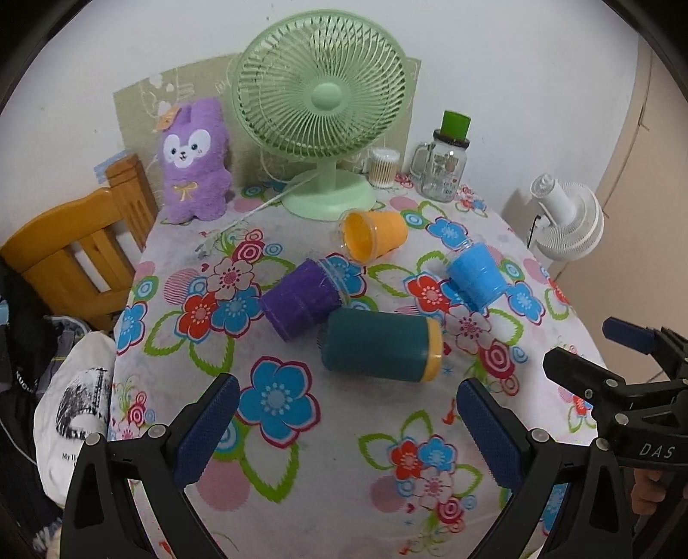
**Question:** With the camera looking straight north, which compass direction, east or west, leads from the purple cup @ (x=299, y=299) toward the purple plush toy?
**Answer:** West.

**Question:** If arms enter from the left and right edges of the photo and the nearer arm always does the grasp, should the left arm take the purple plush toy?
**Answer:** Yes.

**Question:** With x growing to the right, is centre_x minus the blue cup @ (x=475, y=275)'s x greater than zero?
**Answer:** No.

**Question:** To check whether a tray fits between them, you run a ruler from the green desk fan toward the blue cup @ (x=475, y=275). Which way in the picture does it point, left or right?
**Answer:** Right.

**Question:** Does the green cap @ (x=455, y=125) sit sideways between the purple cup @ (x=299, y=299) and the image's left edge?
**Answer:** No.

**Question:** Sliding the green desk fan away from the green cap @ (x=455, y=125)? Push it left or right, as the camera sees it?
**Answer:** Left.

